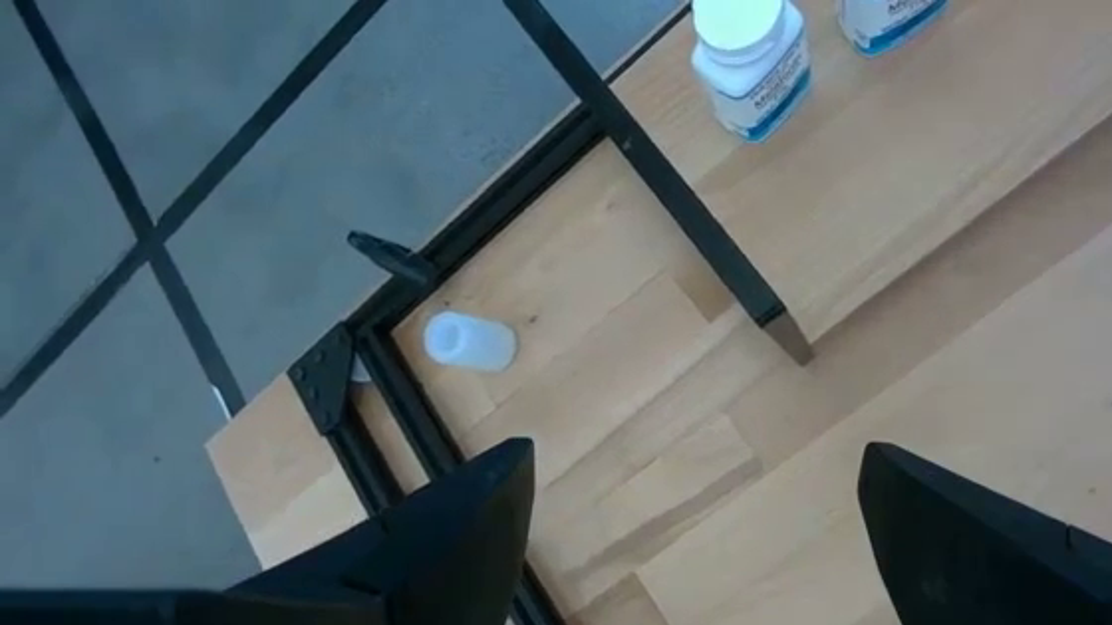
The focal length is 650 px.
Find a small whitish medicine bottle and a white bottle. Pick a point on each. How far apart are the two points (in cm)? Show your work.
Small whitish medicine bottle: at (751, 58), depth ≈ 28.5 cm
White bottle: at (469, 340), depth ≈ 39.3 cm
Gap in the image plane ≈ 19.6 cm
Depth gap = 39.3 - 28.5 = 10.8 cm
Straight-line distance = √(gap in the image plane² + depth gap²) = √(19.6² + 10.8²) = 22.4 cm
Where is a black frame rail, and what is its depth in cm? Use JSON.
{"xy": [360, 338], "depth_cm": 46.1}
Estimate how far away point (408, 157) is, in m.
1.555
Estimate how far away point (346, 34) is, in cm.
166.1
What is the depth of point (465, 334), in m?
0.391
